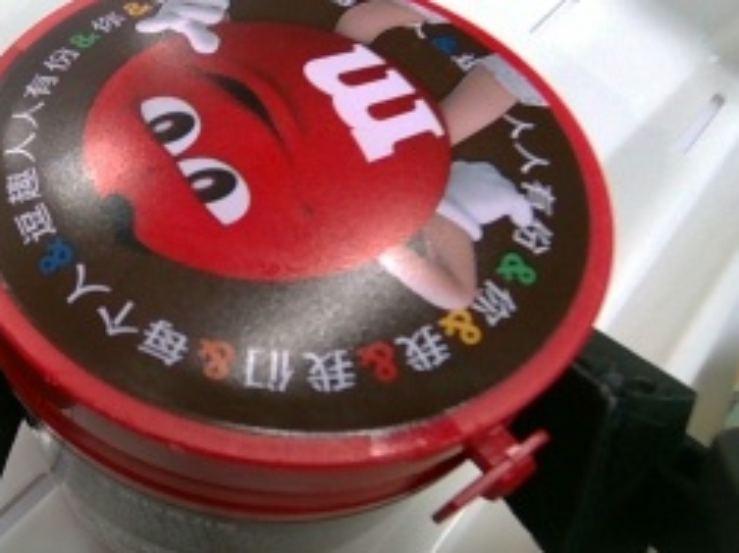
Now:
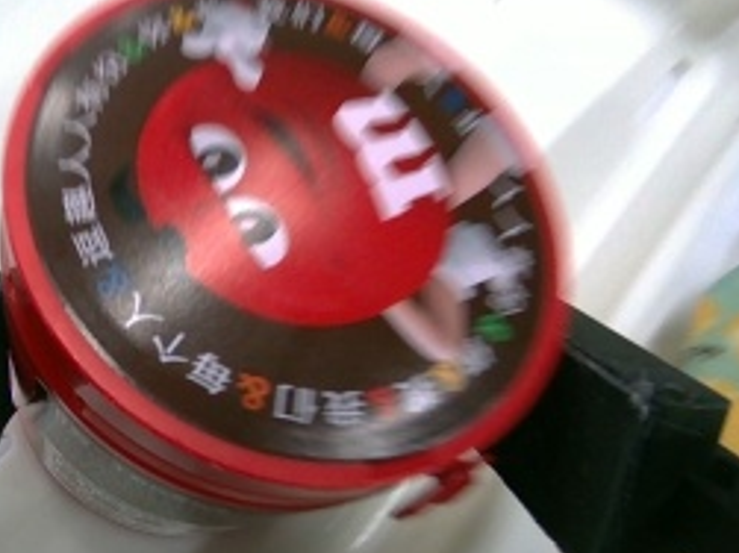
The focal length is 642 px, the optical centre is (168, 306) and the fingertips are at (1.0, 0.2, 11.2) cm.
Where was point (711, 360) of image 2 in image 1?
out of view
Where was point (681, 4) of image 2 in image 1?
[717, 35]
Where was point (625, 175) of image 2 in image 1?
[669, 207]
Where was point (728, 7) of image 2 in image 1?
out of view
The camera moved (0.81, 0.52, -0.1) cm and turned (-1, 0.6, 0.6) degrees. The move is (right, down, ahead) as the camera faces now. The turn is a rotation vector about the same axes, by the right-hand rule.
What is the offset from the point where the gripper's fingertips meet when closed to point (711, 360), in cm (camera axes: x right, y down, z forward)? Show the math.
Match in image 1: out of view, so can't triangulate
Estimated depth ≈ 13.7 cm
Right of the camera = (x - centre x) × depth / focal length = (711 - 168) × 13.7 / 642 = 11.6 cm
Down from the camera = (y - centre y) × depth / focal length = (360 - 306) × 13.7 / 642 = 1.2 cm
Offset = (right, down, depth) - fingertips = (11.6, 1.2, 13.7) - (1.0, 0.2, 11.2) = (10.6, 1.0, 2.5) cm
Is that point where the fingertips would close? no
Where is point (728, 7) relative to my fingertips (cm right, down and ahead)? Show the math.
Match in image 1: out of view, so can't triangulate
Estimated depth ≈ 20.2 cm
Right of the camera ≈ 17.8 cm
Down from the camera ≈ -9.5 cm
Offset = (right, down, depth) - fingertips = (17.8, -9.5, 20.2) - (1.0, 0.2, 11.2) = (16.8, -9.7, 9.0) cm
Is that point where the fingertips would close? no
